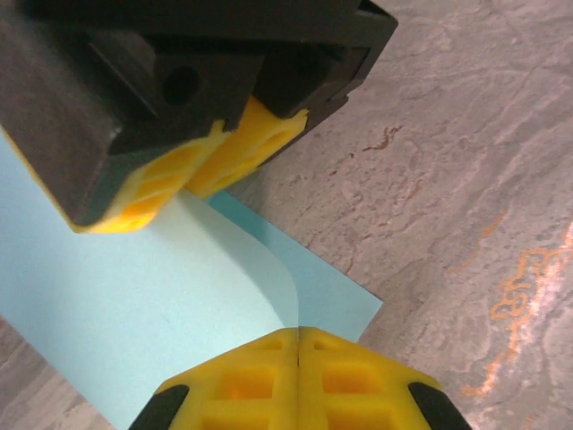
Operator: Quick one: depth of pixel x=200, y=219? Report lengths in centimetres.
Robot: 12.8cm
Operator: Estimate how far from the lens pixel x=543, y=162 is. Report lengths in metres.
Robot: 0.117m
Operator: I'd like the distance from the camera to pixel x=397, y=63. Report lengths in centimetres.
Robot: 13.3cm
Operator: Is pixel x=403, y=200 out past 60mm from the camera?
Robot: Yes
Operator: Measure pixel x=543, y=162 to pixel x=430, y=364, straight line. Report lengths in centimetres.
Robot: 7.8cm
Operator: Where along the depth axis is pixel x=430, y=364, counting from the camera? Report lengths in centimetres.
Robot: 11.6cm
